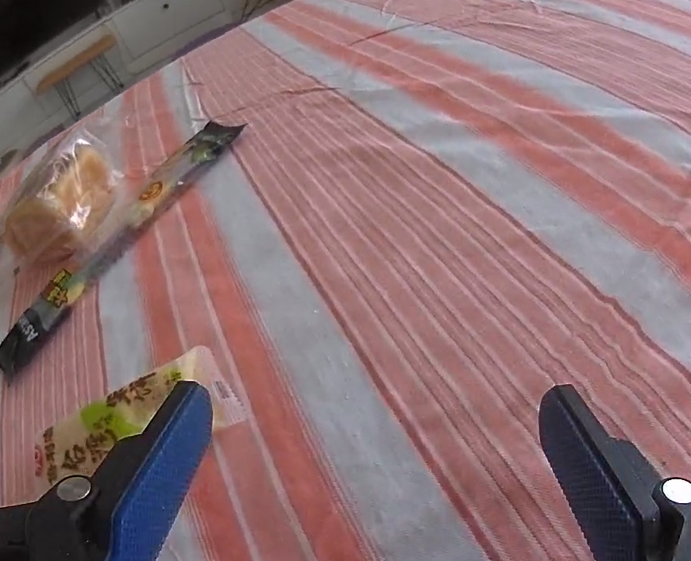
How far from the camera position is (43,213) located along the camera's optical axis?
263 mm

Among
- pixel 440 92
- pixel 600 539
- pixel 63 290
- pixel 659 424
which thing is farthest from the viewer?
pixel 440 92

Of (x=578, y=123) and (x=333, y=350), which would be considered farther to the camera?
(x=578, y=123)

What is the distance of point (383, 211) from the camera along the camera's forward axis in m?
0.222

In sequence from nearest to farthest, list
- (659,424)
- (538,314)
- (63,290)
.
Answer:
1. (659,424)
2. (538,314)
3. (63,290)

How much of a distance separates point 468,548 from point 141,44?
111.59 inches

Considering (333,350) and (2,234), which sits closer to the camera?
(333,350)

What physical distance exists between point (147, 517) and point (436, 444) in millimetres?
93

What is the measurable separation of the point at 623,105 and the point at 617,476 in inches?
8.55

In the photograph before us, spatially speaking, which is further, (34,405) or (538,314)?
(34,405)

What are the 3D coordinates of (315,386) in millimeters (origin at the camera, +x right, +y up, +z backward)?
(-11, -38, -174)

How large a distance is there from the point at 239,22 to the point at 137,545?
8.795 feet

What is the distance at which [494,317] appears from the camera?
168mm

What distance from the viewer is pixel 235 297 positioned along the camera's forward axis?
0.217 m

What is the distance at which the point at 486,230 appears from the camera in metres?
0.195

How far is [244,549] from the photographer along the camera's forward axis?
5.49 inches

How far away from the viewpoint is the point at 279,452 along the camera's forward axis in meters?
0.160

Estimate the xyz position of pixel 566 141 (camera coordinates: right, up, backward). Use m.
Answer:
(0.107, 0.067, -0.213)

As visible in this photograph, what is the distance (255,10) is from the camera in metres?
1.900

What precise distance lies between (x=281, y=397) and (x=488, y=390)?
7.4 cm

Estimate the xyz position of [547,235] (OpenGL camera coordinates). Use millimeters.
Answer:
(80, 17, -182)

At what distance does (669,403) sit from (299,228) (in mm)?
176

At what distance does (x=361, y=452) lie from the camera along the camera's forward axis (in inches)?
5.93
